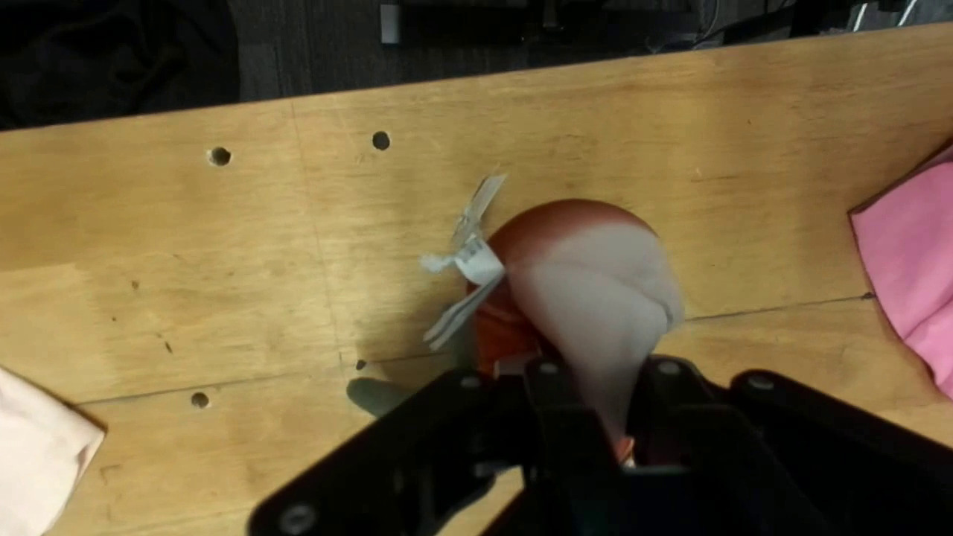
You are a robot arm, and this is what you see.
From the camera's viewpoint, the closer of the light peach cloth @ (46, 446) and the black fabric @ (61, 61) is the light peach cloth.
